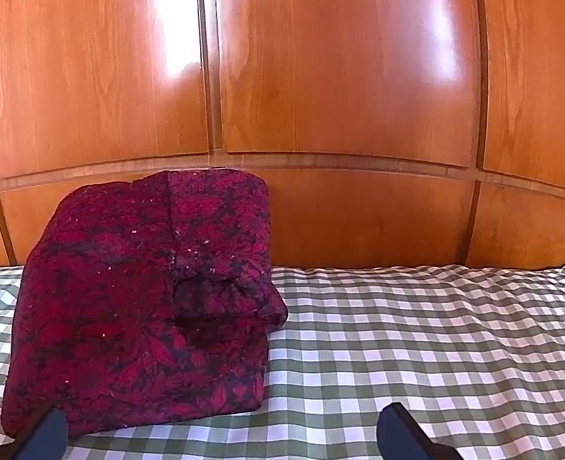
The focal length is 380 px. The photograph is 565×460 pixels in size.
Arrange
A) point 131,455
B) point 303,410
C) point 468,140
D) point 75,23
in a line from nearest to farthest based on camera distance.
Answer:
point 131,455
point 303,410
point 75,23
point 468,140

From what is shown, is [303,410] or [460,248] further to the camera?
[460,248]

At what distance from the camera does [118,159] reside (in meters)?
0.544

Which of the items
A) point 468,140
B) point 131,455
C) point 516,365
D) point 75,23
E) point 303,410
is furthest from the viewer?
point 468,140

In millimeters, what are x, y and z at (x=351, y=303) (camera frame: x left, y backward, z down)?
(-86, -459, 88)

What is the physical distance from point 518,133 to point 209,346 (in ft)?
2.009

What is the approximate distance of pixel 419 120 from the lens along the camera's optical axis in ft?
1.813

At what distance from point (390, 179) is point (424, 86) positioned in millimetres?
161

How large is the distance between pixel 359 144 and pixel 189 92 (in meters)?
0.257

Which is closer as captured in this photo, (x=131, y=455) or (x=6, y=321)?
(x=131, y=455)

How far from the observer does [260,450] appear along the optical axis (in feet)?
0.793

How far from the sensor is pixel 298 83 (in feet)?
1.722

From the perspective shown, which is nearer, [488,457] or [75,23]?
[488,457]

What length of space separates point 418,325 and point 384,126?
11.70 inches

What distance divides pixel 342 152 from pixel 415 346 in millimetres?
306

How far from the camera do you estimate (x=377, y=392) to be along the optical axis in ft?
1.014

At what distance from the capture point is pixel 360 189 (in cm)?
58.8

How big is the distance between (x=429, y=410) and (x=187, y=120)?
479mm

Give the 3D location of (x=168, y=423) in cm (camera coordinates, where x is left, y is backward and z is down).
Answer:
(8.7, -26.0, 14.9)

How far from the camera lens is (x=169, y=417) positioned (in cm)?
24.7

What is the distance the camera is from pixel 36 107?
1.629 feet

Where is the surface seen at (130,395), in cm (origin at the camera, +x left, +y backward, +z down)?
(10.7, -23.6, 11.6)

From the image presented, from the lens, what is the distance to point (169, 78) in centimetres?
50.8
